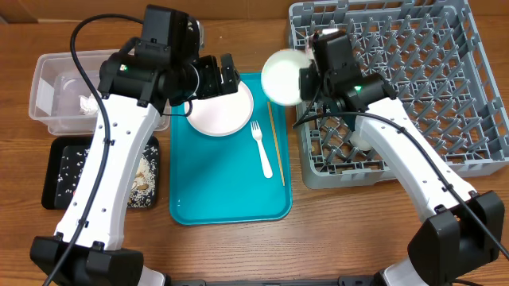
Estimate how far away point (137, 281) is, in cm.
48.4
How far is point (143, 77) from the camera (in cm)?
44.1
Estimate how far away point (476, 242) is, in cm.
45.6
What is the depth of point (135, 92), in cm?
43.6
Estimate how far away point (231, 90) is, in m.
0.614
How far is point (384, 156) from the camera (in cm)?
51.7
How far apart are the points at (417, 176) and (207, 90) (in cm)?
34.8
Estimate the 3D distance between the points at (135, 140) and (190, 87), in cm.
16.9
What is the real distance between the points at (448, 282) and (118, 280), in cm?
40.0
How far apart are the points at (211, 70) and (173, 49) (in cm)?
9.7
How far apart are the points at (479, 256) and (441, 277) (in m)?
0.059
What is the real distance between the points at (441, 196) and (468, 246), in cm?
8.1
